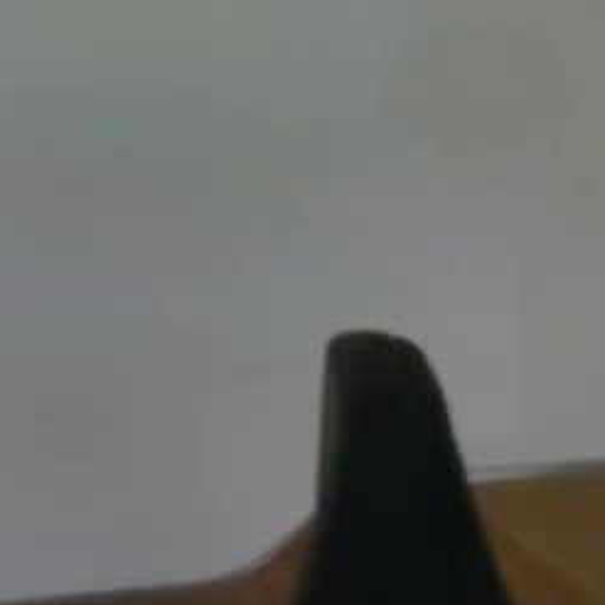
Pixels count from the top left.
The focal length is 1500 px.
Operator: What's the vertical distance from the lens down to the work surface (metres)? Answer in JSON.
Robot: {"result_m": 0.453}
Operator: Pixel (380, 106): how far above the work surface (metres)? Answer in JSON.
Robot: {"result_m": 0.000}
